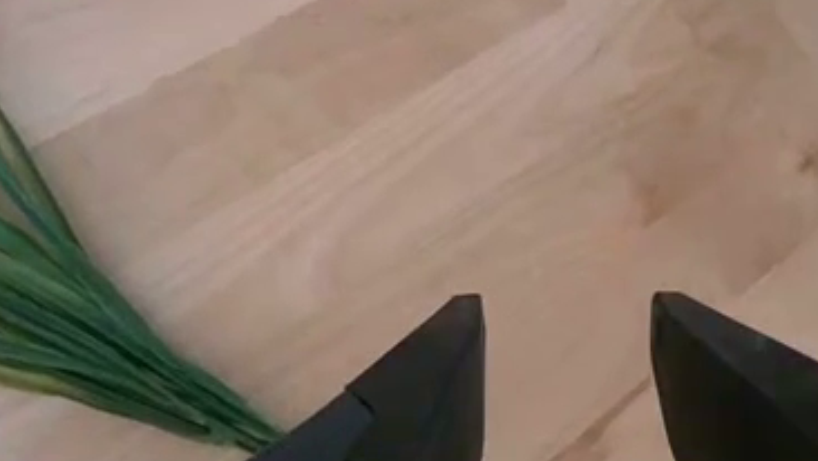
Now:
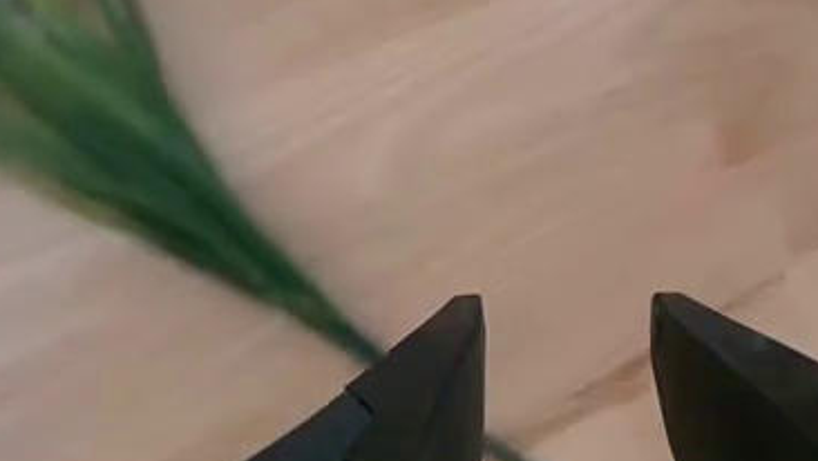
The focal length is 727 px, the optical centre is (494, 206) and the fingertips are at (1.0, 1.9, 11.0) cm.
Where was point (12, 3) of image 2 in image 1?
out of view
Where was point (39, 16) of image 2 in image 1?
out of view
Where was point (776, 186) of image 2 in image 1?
[703, 232]
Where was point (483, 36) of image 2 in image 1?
[393, 140]
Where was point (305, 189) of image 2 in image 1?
[237, 319]
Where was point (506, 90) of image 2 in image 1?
[424, 186]
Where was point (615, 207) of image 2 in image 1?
[550, 278]
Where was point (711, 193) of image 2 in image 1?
[640, 249]
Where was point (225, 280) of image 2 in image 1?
[166, 431]
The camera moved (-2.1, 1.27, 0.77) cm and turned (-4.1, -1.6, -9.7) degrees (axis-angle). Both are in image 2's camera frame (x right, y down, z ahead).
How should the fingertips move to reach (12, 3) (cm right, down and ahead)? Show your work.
Same point in image 1: out of view, so can't triangulate
Estimated depth ≈ 21.0 cm
Right of the camera ≈ -14.1 cm
Down from the camera ≈ -5.9 cm
Offset = (right, down, depth) - fingertips = (-14.1, -5.9, 21.0) - (1.0, 1.9, 11.0) = (-15.1, -7.8, 10.0) cm
Between the fingers? no
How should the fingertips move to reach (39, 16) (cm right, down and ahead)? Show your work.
Same point in image 1: out of view, so can't triangulate
Estimated depth ≈ 21.3 cm
Right of the camera ≈ -13.5 cm
Down from the camera ≈ -5.6 cm
Offset = (right, down, depth) - fingertips = (-13.5, -5.6, 21.3) - (1.0, 1.9, 11.0) = (-14.5, -7.5, 10.3) cm
Between the fingers? no
